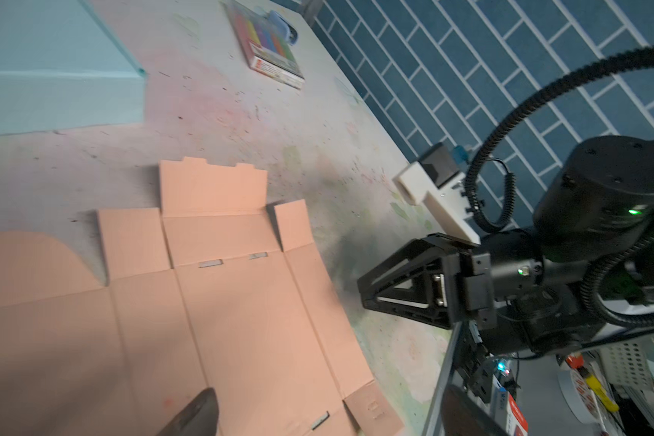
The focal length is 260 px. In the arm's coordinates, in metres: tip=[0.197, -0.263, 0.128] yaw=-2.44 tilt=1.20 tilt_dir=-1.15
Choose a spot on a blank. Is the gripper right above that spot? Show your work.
Blank: at (229, 316)
Going straight down, the gripper lands at: (219, 426)
Gap right in the picture ≈ -0.009 m (as if seen from straight overhead; perspective puts the point's pixel right of the landing spot)
Gap up in the picture ≈ 0.070 m
Picture right, in the arm's axes = (cos(yaw), sin(yaw)) = (cos(-2.44), sin(-2.44)) = (-0.764, -0.645)
Picture up, in the arm's axes = (-sin(yaw), cos(yaw)) = (0.645, -0.764)
Move = gap right * picture right + gap up * picture up = -0.009 * (-0.764, -0.645) + 0.070 * (0.645, -0.764) = (0.052, -0.048) m
Goal = tip + move = (0.197, -0.263) + (0.052, -0.048) = (0.249, -0.311) m
Distance to move = sqrt(0.052^2 + (-0.048)^2) = 0.071 m
Lined up (within 0.02 m)? 0.071 >= 0.02, so no
